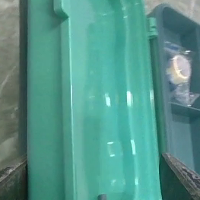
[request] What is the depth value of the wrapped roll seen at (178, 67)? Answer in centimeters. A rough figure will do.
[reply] approximately 31 centimeters
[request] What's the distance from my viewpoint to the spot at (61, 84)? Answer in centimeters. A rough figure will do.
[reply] approximately 12 centimeters
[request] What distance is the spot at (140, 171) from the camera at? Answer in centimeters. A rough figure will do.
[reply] approximately 23 centimeters
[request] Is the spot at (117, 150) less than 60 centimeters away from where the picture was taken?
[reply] yes
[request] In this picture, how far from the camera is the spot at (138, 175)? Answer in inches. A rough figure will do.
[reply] approximately 9 inches
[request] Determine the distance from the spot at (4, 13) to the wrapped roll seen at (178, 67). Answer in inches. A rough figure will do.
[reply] approximately 8 inches
